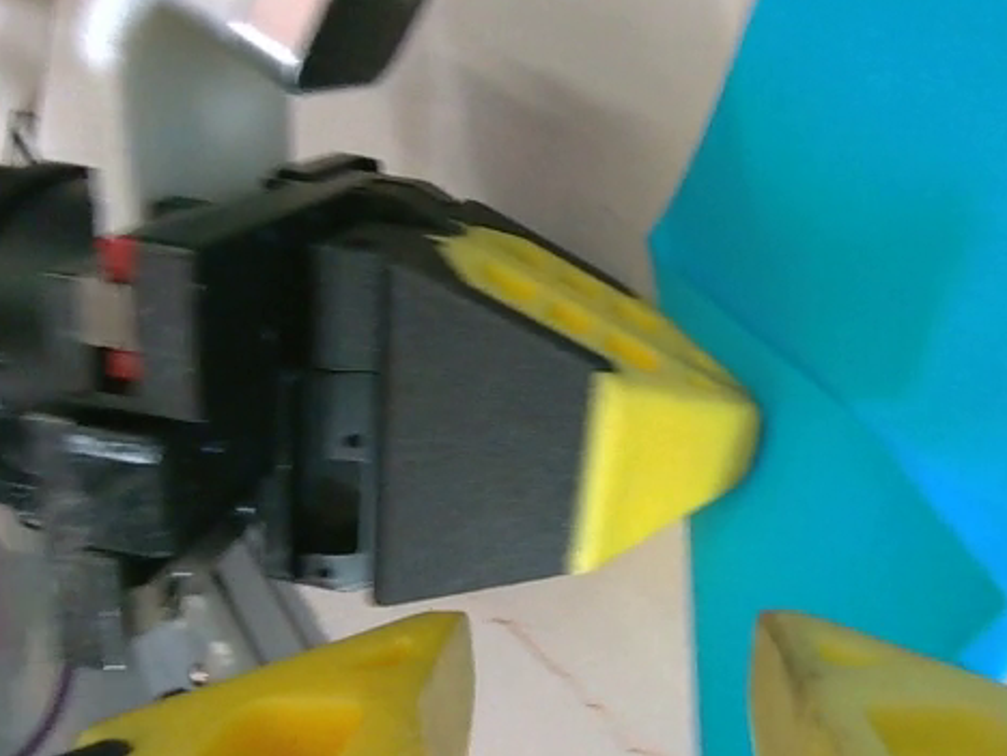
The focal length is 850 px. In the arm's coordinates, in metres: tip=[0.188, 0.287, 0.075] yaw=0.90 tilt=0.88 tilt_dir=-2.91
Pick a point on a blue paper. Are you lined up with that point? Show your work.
Blue paper: pixel (984, 205)
Where the gripper would land if lowered straight down: (875, 564)
Error right in the image ≈ 0.019 m
Error up in the image ≈ 0.057 m
Image right, in the arm's axes = (cos(yaw), sin(yaw)) = (cos(0.90), sin(0.90)) = (0.622, 0.783)
Image up, in the arm's axes = (-sin(yaw), cos(yaw)) = (-0.783, 0.622)
Move = error right × image right + error up × image up = 0.019 × (0.622, 0.783) + 0.057 × (-0.783, 0.622) = (-0.033, 0.050) m
Goal = tip + move = (0.188, 0.287) + (-0.033, 0.050) = (0.155, 0.337) m
Length of the move = √((-0.033)² + 0.050²) = 0.060 m
Lined up (within 0.02 m)? 0.060 ≥ 0.02, so no
